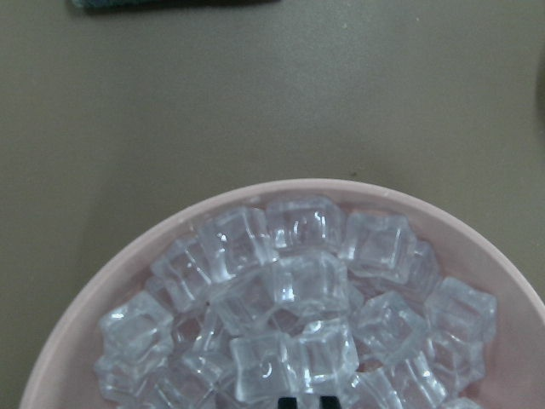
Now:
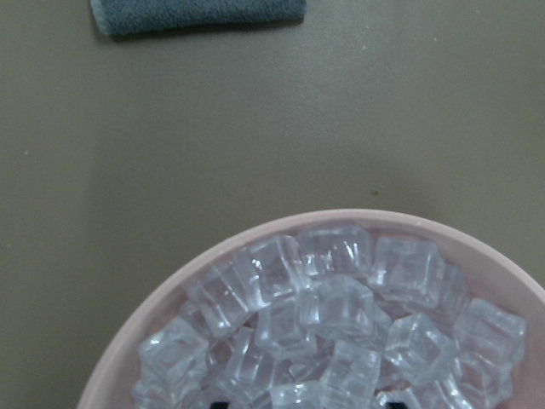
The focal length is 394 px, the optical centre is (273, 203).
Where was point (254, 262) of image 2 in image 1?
[220, 235]
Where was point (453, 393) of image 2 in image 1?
[425, 374]
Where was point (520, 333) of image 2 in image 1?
[491, 311]
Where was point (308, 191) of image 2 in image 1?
[286, 171]
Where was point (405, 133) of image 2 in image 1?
[385, 114]
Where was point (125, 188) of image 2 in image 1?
[98, 166]
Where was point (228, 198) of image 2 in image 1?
[204, 178]
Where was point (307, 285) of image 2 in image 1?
[274, 259]
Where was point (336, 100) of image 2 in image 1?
[316, 79]
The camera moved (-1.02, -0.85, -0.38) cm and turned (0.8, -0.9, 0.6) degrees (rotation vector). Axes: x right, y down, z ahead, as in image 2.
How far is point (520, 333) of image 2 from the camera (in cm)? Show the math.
In image 1: (491, 311)
Lens distortion: small
With the camera's turn undone = (491, 311) rotated by (-0.8, 0.9, -0.6) degrees = (501, 316)
Parallax in x = 501 - 520 = -19 px
Pixels from centre = 501 - 273 = 228 px
Depth = (focal length * move right - pixels from centre * move ahead) / parallax = (394 * (-1.02) - 228 * (-0.38)) / (-19) = (-401.88 - (-86.64)) / (-19) = -315.24 / (-19) = 16.6 cm
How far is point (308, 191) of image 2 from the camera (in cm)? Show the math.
In image 1: (286, 171)
Lens distortion: small
With the camera's turn undone = (286, 171) rotated by (-0.8, 0.9, -0.6) degrees = (292, 176)
Parallax in x = 292 - 308 = -16 px
Pixels from centre = 292 - 273 = 19 px
Depth = (focal length * move right - pixels from centre * move ahead) / parallax = (394 * (-1.02) - 19 * (-0.38)) / (-16) = (-401.88 - (-7.22)) / (-16) = -394.66 / (-16) = 24.7 cm
